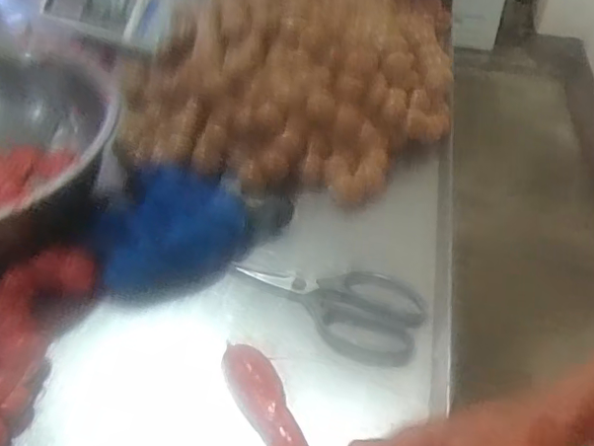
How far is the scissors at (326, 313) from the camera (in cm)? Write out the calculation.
Edge pixels: (234, 267), (424, 322)
Actual size across the view ~ 19.4 cm
Size in pixels = sqrt((424 - 234)**2 + (322 - 267)**2) = 198 px
Focal length ~ 560 px
Distance from the camera = focal length * actual size / size in pixels = 560 * 19.4 / 198 = 54.9 cm
